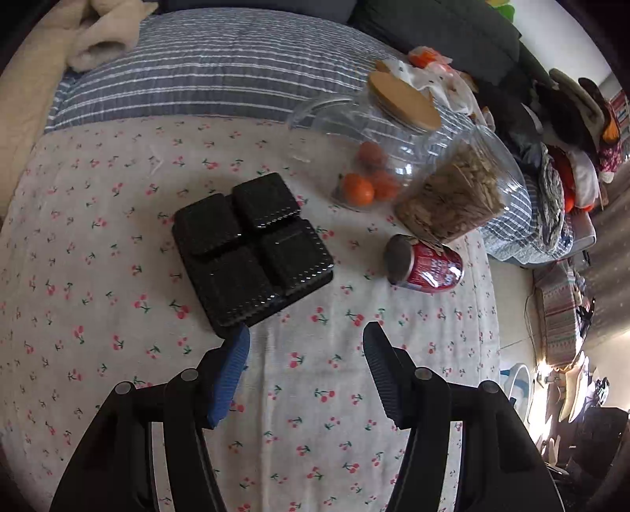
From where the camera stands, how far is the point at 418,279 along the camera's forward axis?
0.708 feet

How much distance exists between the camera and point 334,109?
0.602 feet

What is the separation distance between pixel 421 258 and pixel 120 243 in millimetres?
287

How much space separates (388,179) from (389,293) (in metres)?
0.122

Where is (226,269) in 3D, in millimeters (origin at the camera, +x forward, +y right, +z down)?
(170, -60, 3)

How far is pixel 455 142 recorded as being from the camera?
0.650ft

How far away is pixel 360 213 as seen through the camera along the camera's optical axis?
266 mm

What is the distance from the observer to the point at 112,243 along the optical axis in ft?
0.575

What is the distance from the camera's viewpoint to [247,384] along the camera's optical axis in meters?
0.176

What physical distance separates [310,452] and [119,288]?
224 mm

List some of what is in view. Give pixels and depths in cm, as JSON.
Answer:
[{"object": "black plastic tray", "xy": [252, 252], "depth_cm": 18.5}, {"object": "red milk can", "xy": [427, 268], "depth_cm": 21.4}]

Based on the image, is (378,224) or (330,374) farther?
(378,224)

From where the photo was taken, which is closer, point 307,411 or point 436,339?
point 307,411

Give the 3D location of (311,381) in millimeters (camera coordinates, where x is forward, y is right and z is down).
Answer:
(192, 3, 100)

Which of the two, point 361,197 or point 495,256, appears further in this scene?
point 495,256

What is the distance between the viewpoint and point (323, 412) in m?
0.185

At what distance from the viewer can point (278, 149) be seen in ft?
0.851

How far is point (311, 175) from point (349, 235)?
81 millimetres
